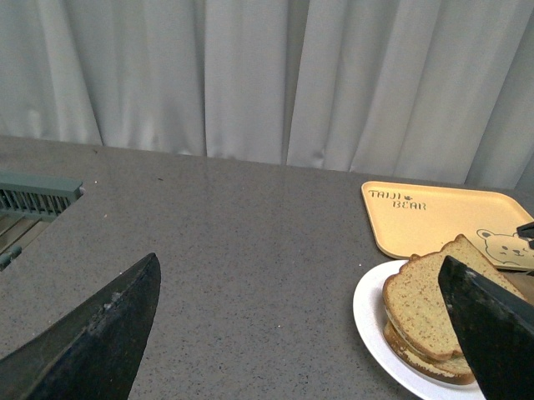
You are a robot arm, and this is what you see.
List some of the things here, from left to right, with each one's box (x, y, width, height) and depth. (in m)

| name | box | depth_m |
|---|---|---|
| white curtain | [0, 0, 534, 192] | 0.625 |
| white plate | [353, 260, 132, 140] | 0.394 |
| yellow cutting board | [361, 181, 173, 90] | 0.598 |
| bread slice | [382, 235, 143, 126] | 0.370 |
| bread slice | [383, 321, 92, 64] | 0.338 |

